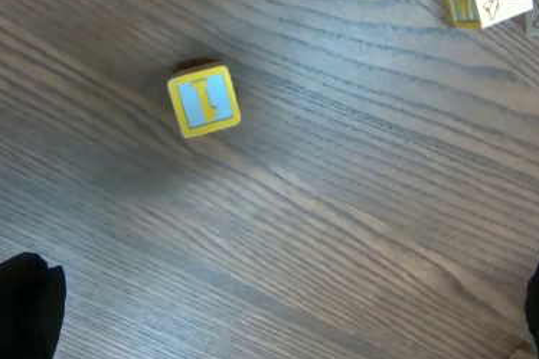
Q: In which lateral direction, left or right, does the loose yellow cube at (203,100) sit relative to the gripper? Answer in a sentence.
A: To bring the tool in line with the loose yellow cube at (203,100), nudge it left.
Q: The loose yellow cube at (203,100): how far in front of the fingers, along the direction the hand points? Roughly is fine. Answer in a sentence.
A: Measured along the approach axis, the fingertips are short of the loose yellow cube at (203,100) by 0.13 m.
